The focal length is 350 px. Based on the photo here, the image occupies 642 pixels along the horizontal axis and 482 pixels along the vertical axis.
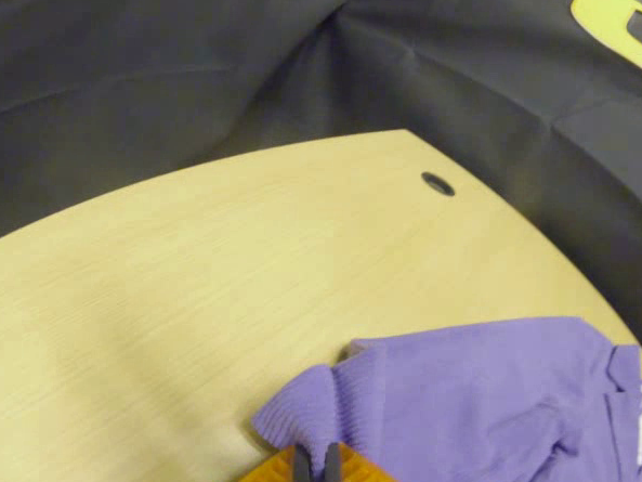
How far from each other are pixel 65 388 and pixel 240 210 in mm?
221

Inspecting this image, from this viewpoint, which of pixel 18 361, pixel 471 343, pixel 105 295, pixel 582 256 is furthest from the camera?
pixel 582 256

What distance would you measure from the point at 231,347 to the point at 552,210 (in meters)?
0.630

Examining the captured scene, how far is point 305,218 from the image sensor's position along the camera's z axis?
1.102ft

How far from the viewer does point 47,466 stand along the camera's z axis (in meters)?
0.102

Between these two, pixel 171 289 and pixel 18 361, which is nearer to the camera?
pixel 18 361

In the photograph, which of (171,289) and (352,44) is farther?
(352,44)

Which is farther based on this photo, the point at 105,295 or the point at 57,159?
the point at 57,159

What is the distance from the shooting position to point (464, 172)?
2.031 ft

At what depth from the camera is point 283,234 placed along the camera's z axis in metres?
0.305

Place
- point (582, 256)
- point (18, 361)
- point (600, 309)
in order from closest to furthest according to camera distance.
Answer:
point (18, 361) < point (600, 309) < point (582, 256)

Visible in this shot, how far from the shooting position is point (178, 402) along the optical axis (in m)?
0.166

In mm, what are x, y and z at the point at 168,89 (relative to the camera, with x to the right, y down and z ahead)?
(-333, -409, 667)

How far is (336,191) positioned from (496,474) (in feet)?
1.153

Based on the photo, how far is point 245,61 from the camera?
72.8 centimetres

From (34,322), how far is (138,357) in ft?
0.265

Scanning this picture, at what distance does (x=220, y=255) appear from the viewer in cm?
26.2

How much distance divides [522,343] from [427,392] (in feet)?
0.437

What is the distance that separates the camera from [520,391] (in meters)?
0.238

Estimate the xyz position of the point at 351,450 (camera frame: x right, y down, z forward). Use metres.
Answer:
(0.013, 0.096, 0.117)

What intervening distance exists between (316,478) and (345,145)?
1.598ft

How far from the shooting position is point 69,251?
0.698 feet

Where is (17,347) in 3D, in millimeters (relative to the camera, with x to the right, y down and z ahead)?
(-189, 61, 144)
